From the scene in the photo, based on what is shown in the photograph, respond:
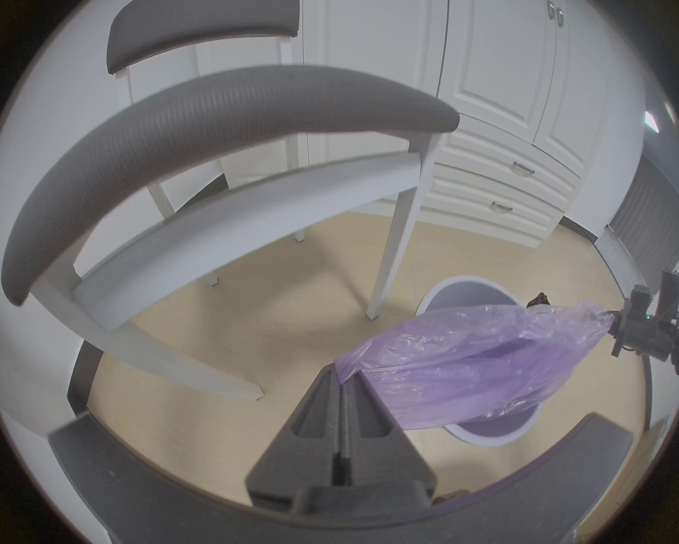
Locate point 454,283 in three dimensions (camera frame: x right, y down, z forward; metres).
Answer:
(0.167, 0.015, 0.240)

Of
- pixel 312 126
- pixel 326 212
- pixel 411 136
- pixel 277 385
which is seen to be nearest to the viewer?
pixel 312 126

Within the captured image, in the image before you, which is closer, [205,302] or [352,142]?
[205,302]

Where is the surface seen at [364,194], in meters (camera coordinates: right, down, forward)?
(0.021, -0.066, 0.148)

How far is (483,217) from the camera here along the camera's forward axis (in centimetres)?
64.2

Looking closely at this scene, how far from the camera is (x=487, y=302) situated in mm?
252

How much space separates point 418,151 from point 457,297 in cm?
22.6

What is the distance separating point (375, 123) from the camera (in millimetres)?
85

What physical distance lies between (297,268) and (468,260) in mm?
623

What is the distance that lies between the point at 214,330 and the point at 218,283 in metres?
0.161

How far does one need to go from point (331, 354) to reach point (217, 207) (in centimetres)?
39.2

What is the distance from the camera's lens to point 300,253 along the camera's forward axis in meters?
0.608

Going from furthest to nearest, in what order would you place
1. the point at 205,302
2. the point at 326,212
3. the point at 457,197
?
1. the point at 457,197
2. the point at 205,302
3. the point at 326,212

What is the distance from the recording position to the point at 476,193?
1.885 ft

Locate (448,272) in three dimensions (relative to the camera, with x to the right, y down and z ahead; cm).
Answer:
(37.1, -0.1, 56.6)

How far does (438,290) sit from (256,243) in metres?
0.228

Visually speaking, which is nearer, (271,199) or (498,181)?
(271,199)

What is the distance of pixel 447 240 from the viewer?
67.4 centimetres

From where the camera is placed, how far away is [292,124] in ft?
0.204

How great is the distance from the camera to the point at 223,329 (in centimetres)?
42.5

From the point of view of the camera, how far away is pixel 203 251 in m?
0.090

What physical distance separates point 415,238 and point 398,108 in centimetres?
64.4
